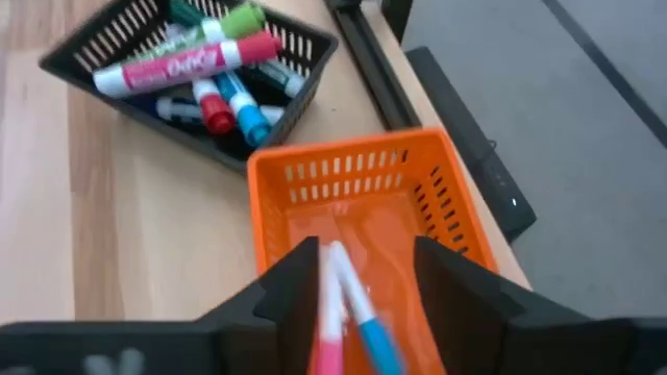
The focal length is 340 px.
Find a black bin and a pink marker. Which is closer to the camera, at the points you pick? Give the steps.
Black bin: at (121, 30), depth ≈ 23.8 cm
Pink marker: at (138, 77), depth ≈ 21.3 cm
Compare the depths: 21.3 < 23.8
Answer: pink marker
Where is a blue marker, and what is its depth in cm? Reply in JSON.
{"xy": [253, 123], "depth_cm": 20.4}
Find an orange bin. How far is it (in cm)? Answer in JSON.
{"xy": [369, 192], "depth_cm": 23.0}
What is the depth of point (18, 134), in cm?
24.5
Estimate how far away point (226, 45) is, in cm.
21.7
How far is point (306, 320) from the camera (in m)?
0.08
